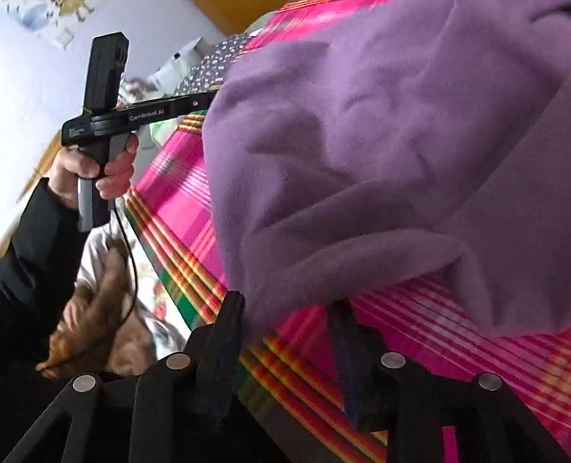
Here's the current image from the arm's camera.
Tell me if the spot at (139,390) is farther away than the spot at (178,295). Yes or no?
Answer:
no
Tell me if the spot at (363,46) is farther away than the spot at (90,166). Yes or no?
Answer:
no
Tell me if the spot at (454,386) is farther away than the spot at (519,257). Yes or no?
Answer:
no
How far does the spot at (42,227) lie from the point of view of this shot? [mm] Reply in plain English.
Answer:
The camera is 305 millimeters from the spot at (42,227).
Give the 3D distance separating the spot at (178,295) and the spot at (139,390). [mm] Reply in plain English.
Answer:
~215 millimeters
How far apart are the spot at (454,386) and the spot at (42,227) in real space, point to point? [mm] Reply in plain English.
Answer:
Roughly 412 millimeters.
